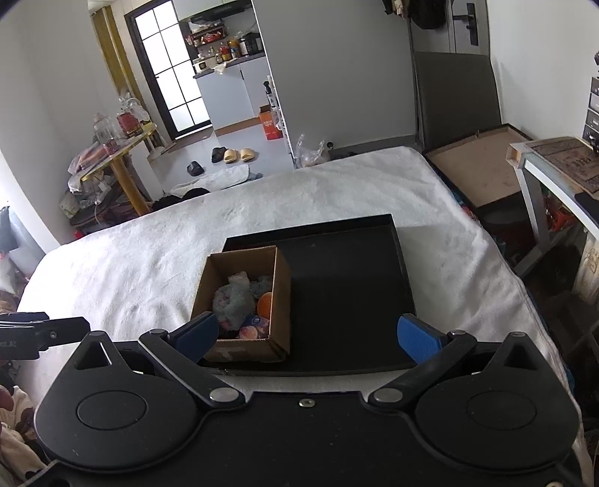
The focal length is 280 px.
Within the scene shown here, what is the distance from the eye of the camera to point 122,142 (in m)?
1.01

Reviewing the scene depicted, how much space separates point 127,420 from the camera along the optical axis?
4.1cm

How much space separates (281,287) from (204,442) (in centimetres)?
43.5

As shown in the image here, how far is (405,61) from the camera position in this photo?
138.1cm

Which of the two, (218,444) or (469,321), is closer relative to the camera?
(218,444)

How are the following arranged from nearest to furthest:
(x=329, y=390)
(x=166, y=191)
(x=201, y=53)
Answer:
(x=329, y=390) < (x=166, y=191) < (x=201, y=53)

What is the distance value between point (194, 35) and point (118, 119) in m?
2.07

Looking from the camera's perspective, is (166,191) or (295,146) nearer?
(295,146)

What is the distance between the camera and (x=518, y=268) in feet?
2.24

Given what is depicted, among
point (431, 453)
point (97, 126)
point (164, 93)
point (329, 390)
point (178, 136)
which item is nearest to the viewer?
point (431, 453)

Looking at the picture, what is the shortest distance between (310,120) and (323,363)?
1546 mm

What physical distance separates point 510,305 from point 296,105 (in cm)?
156.5

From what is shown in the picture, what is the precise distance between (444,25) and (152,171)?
2147mm

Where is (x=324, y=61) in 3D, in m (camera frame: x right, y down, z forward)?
(0.098, -1.087, 1.376)

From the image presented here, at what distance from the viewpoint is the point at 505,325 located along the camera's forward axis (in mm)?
381

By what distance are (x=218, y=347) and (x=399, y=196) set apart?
21.80 inches

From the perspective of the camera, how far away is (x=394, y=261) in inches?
21.29

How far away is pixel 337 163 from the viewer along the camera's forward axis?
87.0 centimetres

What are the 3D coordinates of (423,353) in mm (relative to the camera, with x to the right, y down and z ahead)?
(46, 42, 97)

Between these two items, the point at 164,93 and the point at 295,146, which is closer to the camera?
the point at 295,146

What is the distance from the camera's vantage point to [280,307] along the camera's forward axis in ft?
1.47

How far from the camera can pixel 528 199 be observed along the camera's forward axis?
47.0 centimetres

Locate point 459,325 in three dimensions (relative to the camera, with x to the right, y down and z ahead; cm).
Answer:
(25.8, 13.3, 41.0)
